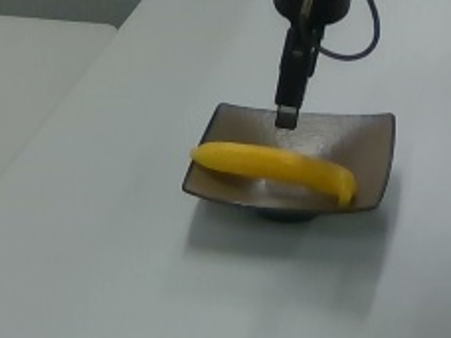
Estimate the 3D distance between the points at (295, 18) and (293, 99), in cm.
7.8
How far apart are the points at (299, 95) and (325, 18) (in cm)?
7.7
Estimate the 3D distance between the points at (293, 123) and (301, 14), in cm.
12.2
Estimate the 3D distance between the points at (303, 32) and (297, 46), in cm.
1.6
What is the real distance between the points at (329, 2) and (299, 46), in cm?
4.9
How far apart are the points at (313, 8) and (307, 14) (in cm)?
0.8
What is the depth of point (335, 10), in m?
1.155
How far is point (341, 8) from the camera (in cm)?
115.8
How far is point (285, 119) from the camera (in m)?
1.229
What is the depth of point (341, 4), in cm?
115.4
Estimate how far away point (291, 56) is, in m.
1.157
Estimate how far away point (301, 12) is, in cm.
115.6
